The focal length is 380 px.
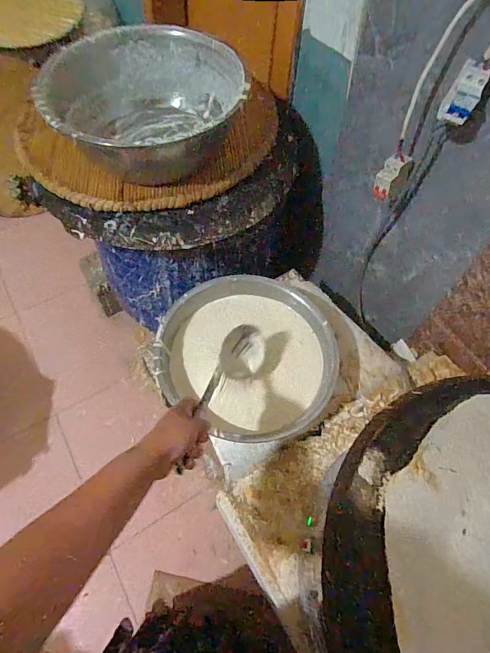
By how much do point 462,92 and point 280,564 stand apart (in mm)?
831

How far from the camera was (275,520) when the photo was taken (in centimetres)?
72.8

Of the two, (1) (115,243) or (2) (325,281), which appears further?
(2) (325,281)

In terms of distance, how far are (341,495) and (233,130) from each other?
0.740 m

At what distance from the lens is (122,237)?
804 millimetres

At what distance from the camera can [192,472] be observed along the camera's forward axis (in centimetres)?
126.6

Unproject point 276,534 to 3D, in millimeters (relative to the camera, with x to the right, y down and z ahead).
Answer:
(60, 393, 717)

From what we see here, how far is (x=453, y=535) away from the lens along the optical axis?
464mm

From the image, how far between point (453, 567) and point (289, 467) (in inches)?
14.43

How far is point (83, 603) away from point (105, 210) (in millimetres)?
1045

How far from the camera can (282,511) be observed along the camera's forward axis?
737mm

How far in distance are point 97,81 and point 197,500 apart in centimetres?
120.7

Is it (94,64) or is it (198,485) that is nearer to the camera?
(94,64)

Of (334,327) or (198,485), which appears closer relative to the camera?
(334,327)

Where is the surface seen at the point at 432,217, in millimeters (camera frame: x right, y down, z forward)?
(397, -232, 806)

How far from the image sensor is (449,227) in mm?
780

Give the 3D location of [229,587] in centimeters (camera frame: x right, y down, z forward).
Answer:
(-4.8, 80.0, 116.3)

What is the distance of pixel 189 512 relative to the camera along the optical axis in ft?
4.031

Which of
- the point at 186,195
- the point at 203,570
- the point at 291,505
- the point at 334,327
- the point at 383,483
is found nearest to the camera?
the point at 383,483

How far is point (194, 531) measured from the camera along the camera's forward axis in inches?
47.95

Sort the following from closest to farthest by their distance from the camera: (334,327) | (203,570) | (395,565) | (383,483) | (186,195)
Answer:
(395,565)
(383,483)
(186,195)
(334,327)
(203,570)

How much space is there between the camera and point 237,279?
0.923 m

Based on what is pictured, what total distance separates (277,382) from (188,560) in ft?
2.470
